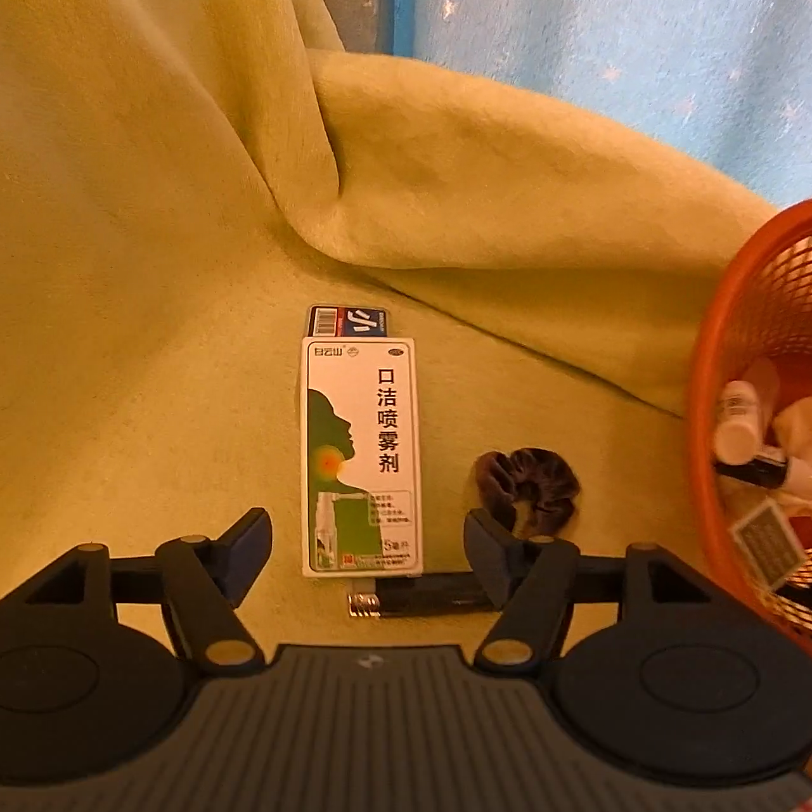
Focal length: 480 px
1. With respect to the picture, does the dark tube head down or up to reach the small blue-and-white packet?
up
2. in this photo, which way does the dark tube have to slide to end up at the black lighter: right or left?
left
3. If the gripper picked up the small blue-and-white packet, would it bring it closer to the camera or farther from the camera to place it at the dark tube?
closer
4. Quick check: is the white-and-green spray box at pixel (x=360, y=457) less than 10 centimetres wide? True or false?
true
